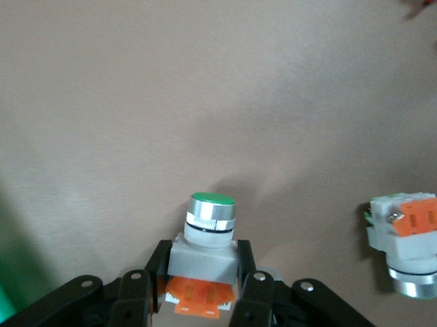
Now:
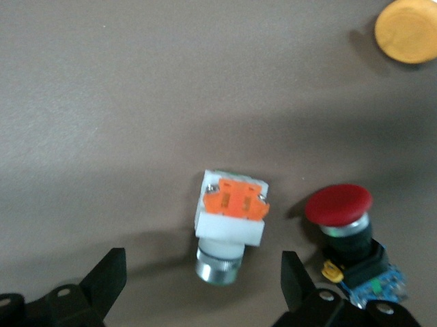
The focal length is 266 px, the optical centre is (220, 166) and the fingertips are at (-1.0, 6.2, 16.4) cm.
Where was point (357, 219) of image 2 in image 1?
out of view
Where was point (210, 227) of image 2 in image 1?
[409, 248]
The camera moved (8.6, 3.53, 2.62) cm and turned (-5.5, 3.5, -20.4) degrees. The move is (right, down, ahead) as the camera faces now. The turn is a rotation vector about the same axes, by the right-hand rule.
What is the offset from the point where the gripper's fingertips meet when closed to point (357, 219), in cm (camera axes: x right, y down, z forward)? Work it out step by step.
Same point in image 1: out of view, so can't triangulate
Estimated depth ≈ 14.7 cm
Right of the camera = (x − centre x) × depth ÷ focal length = (357 − 220) × 14.7 ÷ 266 = 7.6 cm
Down from the camera = (y − centre y) × depth ÷ focal length = (219 − 166) × 14.7 ÷ 266 = 2.9 cm
From the fingertips = (right, down, depth) − fingertips = (7.6, 2.9, 14.7) − (-1.0, 6.2, 16.4) = (8.6, -3.3, -1.7) cm
Between the fingers? no
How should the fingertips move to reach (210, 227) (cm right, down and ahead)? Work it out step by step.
Same point in image 1: (409, 248)
Lens distortion: small
With the camera's turn undone = (409, 248) rotated by (5.5, -3.5, 20.4) degrees = (347, 272)
Shift in x = 347 − 210 = 137 px
Pixels from centre = 347 − 220 = 127 px
Depth = (focal length × move right − pixels from centre × move ahead) ÷ shift = (266 × 8.6 − 127 × 2.62) ÷ 137 = (2287.6 − 332.74) ÷ 137 = 1954.86 ÷ 137 = 14.3 cm
Right of the camera = (x − centre x) × depth ÷ focal length = (210 − 220) × 14.3 ÷ 266 = -0.5 cm
Down from the camera = (y − centre y) × depth ÷ focal length = (227 − 166) × 14.3 ÷ 266 = 3.3 cm
From the fingertips = (right, down, depth) − fingertips = (-0.5, 3.3, 14.3) − (-1.0, 6.2, 16.4) = (0.5, -2.9, -2.1) cm
Between the fingers? no
